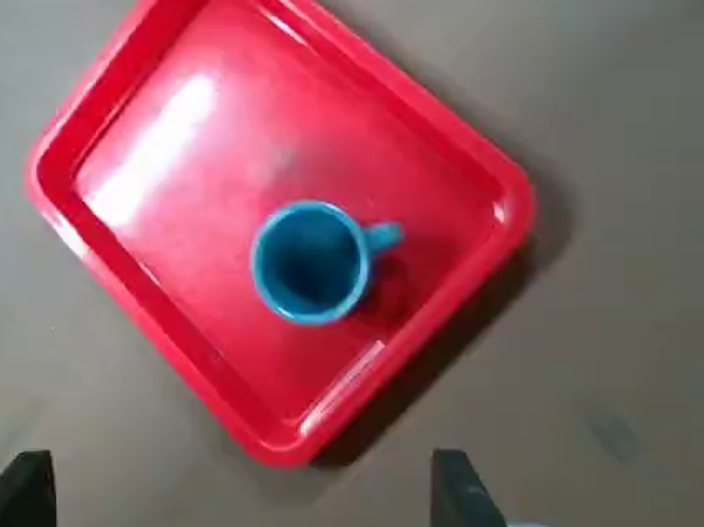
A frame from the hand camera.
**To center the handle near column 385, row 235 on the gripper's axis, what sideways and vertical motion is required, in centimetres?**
7.1 cm to the right / 2.4 cm up

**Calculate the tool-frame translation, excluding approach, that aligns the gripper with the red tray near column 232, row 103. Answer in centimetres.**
3.2 cm to the left / 11.3 cm up

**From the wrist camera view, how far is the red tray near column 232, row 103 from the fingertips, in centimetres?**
37.5 cm

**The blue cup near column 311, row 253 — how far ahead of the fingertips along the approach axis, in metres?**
0.300 m

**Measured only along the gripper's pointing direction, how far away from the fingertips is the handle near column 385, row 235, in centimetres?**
24.5 cm

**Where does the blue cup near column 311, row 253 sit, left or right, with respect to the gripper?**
right

